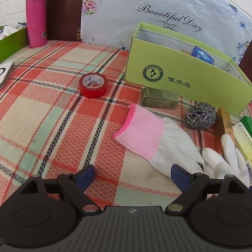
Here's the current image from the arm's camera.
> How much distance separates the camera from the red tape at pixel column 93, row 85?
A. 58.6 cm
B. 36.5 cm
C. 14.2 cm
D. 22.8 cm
D. 22.8 cm
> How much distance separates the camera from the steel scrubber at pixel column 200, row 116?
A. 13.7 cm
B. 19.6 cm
B. 19.6 cm
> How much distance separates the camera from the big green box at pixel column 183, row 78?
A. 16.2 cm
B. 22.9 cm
B. 22.9 cm
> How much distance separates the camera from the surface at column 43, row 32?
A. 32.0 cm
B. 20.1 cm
A. 32.0 cm
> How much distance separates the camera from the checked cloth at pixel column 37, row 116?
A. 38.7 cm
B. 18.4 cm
B. 18.4 cm
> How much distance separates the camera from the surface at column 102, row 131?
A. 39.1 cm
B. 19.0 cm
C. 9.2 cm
B. 19.0 cm
